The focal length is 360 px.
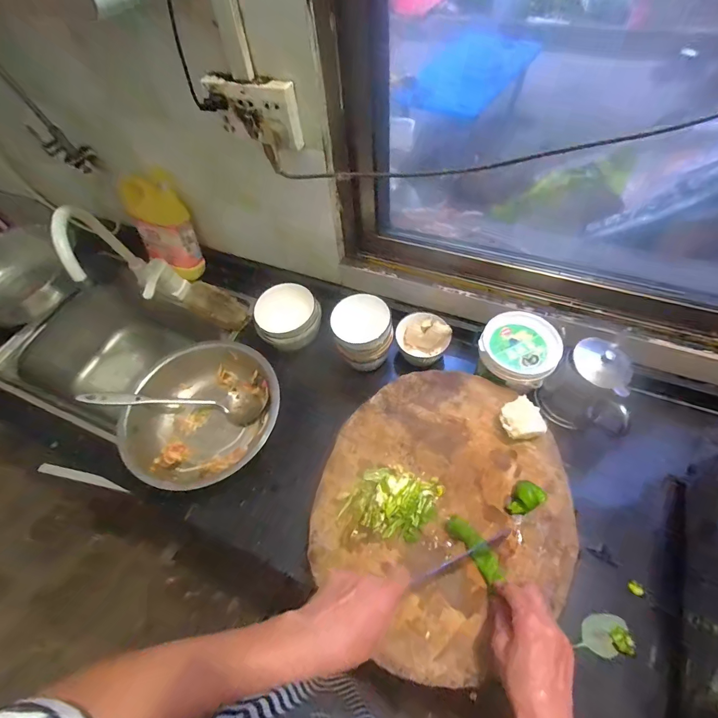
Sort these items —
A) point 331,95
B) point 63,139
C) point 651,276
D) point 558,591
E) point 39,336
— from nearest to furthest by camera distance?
1. point 558,591
2. point 331,95
3. point 651,276
4. point 63,139
5. point 39,336

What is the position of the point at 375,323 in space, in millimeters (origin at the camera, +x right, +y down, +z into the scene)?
(29, -63, 638)

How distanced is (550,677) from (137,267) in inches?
40.05

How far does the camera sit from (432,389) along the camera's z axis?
0.63m

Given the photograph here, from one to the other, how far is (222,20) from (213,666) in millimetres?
723

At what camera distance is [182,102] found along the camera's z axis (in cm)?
81.2

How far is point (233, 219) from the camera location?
3.618 feet

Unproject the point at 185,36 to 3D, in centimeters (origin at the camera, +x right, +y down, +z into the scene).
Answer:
(-22.5, -41.8, 46.5)

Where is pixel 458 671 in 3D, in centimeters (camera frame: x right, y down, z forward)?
(11.9, 37.6, 43.1)

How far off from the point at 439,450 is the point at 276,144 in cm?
53.3

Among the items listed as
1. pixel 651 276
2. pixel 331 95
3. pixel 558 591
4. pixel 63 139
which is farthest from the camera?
pixel 63 139

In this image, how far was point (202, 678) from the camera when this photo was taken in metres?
0.30

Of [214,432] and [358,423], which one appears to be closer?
[358,423]

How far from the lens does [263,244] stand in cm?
120.2

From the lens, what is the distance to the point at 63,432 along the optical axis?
678 millimetres

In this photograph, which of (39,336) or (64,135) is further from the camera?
(39,336)

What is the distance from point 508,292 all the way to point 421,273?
17.9 centimetres

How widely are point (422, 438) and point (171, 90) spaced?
0.90 m

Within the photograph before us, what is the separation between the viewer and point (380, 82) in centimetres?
52.0

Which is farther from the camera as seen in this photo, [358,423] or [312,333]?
[312,333]

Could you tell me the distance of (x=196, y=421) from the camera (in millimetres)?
724

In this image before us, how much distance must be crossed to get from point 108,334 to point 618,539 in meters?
1.27

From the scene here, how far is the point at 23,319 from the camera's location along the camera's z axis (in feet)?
2.73
